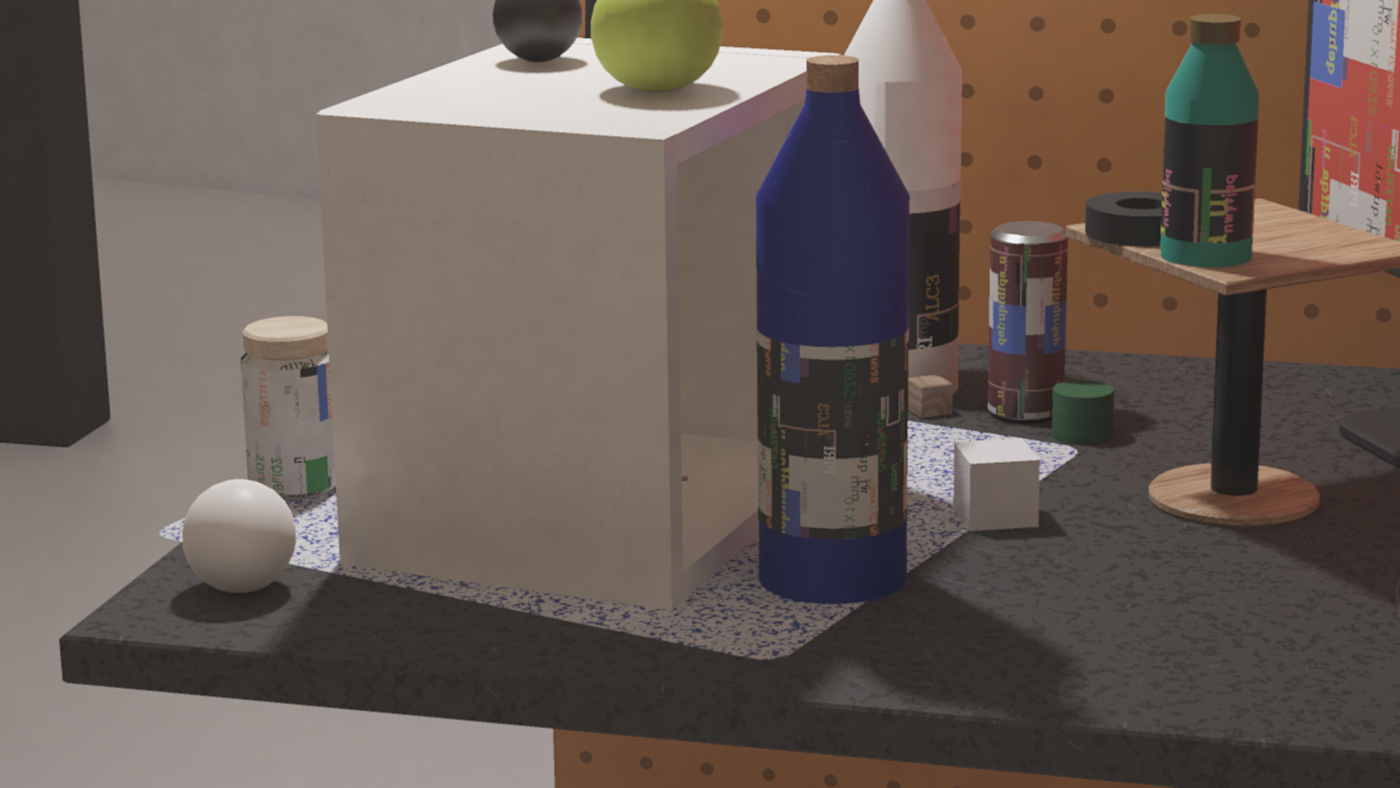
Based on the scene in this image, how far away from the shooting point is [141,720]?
306.8 centimetres

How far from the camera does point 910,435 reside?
1.972 m

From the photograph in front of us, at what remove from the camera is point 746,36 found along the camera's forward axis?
2.390 m

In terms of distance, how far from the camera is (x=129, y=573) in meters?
3.503

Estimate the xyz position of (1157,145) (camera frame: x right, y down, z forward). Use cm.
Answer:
(37.1, -20.2, 232.8)

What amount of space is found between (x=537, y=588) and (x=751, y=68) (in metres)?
0.354

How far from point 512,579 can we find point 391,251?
20.6 centimetres

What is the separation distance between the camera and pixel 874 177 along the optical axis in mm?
1609

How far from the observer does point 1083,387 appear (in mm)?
1959

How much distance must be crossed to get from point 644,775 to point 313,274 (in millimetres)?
2434

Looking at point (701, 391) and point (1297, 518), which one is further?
point (701, 391)

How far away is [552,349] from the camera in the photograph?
1643 mm

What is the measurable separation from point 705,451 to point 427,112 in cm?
34.2

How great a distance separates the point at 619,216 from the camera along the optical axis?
1.602 m

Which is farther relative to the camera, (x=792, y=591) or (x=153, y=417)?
(x=153, y=417)

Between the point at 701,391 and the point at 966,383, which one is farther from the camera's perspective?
the point at 966,383

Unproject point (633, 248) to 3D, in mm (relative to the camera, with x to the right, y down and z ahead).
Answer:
(-37, -81, 1605)
